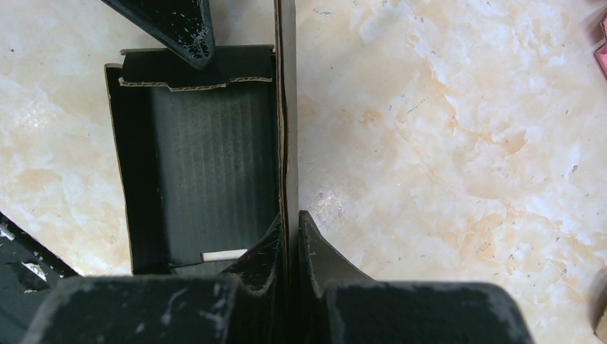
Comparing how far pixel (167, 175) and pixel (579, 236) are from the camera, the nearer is pixel (167, 175).
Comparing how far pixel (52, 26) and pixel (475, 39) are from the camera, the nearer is pixel (52, 26).
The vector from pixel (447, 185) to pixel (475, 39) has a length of 10.3 centimeters.
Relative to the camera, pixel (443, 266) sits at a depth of 23.3 centimeters.
